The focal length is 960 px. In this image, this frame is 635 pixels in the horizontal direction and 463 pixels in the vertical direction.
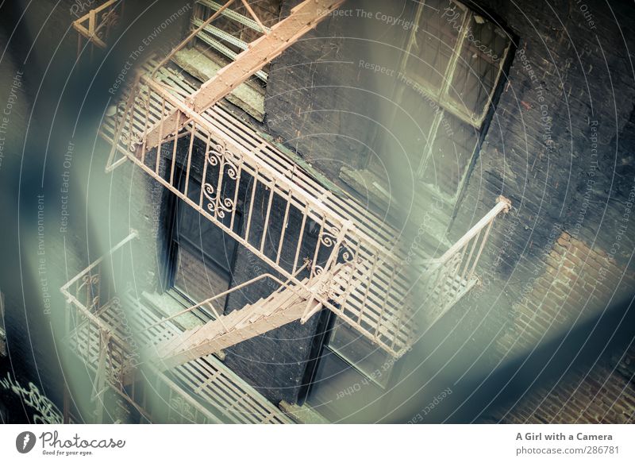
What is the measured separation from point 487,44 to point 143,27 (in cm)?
334

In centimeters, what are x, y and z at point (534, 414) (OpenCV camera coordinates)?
(194, 163, 861)

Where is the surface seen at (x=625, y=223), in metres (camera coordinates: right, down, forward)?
(2.29, -0.06, 7.15)

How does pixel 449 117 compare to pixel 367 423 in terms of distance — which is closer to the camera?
pixel 449 117

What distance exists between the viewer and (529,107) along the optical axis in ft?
22.9

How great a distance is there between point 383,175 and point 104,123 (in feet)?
9.62

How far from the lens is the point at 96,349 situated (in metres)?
10.8

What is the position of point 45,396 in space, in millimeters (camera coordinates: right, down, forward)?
(-3547, 2154, 12562)

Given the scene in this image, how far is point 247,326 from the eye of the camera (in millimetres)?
8578

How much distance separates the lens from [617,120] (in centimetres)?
669

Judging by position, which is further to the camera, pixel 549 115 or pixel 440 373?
pixel 440 373

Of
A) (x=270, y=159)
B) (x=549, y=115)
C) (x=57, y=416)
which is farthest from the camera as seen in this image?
(x=57, y=416)

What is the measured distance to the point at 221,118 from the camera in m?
8.59

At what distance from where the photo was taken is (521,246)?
766 centimetres

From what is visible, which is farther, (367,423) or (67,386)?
(67,386)

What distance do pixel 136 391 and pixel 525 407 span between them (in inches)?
180

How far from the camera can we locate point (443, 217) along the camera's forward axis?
7996mm

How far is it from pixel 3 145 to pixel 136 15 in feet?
8.45

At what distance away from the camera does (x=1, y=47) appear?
9.63 metres

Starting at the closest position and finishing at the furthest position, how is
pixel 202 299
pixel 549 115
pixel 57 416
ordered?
1. pixel 549 115
2. pixel 202 299
3. pixel 57 416

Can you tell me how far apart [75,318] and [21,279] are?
1079 millimetres

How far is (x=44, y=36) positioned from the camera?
933 cm

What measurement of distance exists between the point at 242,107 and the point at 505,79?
2.62m
